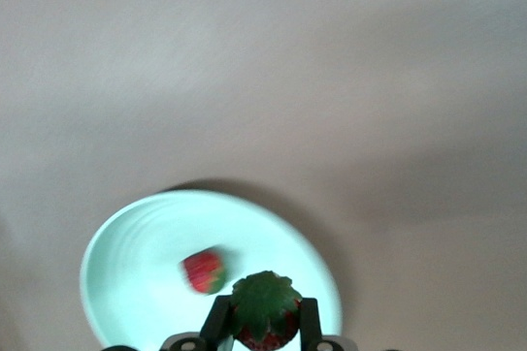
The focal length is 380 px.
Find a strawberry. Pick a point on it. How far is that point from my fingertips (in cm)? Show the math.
Where the fingertips would meet: pixel (265, 332), depth ≈ 16.4 cm
Strawberry: pixel (264, 299), depth ≈ 14.5 cm
Ahead = object depth - fingertip depth = 14.5 - 16.4 = -1.9 cm
Right of the fingertips ≈ 0.1 cm
Down from the fingertips ≈ -2.0 cm
Straight-line distance = sqrt(ahead^2 + right^2 + down^2) = sqrt((-1.9)^2 + 0.1^2 + (-2.0)^2) = 2.8 cm
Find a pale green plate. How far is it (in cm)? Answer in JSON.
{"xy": [136, 277], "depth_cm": 31.0}
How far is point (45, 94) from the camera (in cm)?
26.8
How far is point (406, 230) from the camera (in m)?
0.269
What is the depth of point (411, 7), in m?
0.219
